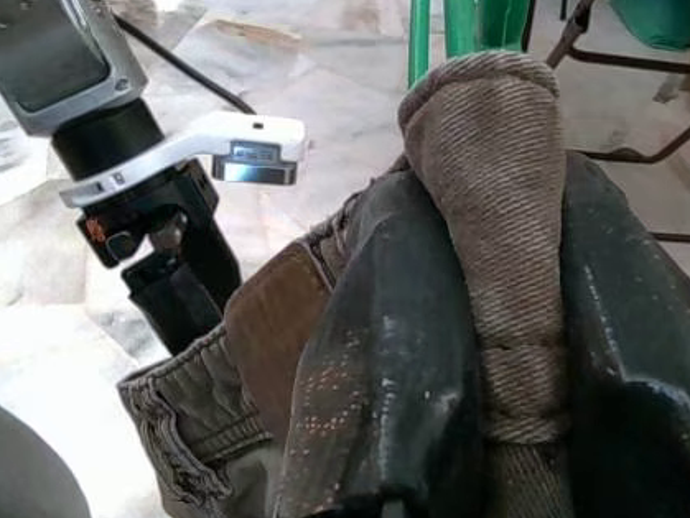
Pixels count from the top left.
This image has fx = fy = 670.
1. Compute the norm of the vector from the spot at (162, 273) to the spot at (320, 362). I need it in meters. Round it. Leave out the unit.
0.26
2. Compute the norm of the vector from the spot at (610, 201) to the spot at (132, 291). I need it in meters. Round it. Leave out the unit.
0.28
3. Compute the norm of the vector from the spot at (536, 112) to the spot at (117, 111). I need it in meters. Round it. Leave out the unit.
0.27
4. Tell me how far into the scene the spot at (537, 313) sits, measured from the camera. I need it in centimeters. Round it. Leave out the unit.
6
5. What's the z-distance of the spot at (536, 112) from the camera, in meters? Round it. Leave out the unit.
0.07
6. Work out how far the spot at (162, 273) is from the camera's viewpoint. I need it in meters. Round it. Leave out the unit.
0.31
